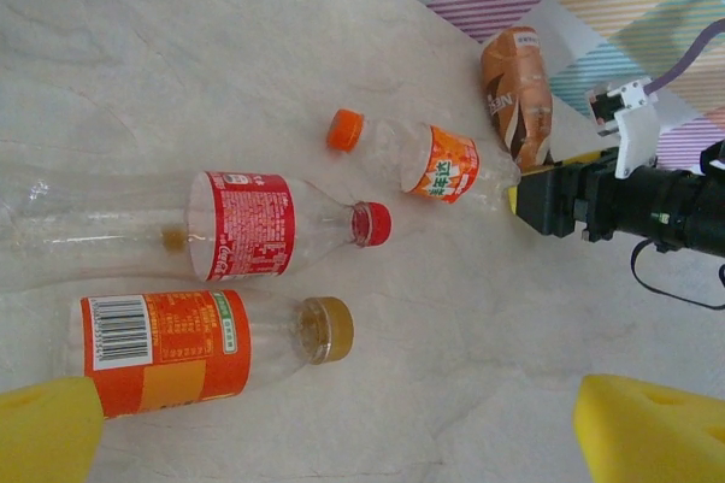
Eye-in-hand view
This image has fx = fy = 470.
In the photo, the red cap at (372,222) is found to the right of the gripper.
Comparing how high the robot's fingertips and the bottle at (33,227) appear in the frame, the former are lower.
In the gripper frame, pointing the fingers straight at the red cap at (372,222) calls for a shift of 2.6 centimeters to the right and 6.5 centimeters down.
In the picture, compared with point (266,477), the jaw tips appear higher.
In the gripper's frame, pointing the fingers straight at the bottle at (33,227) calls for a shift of 16.5 centimeters to the left and 4.2 centimeters down.
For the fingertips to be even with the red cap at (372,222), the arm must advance 21.4 centimeters.
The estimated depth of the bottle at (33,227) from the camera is 25.7 centimeters.
